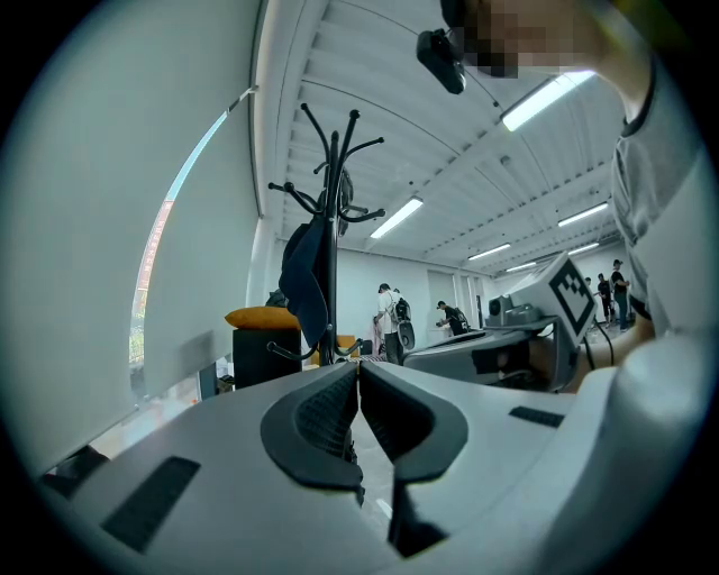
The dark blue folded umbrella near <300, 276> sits 32 cm from the camera.
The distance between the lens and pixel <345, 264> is 377 cm.
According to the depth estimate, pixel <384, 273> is 413 cm from the camera.
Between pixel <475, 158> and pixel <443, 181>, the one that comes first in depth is pixel <475, 158>.
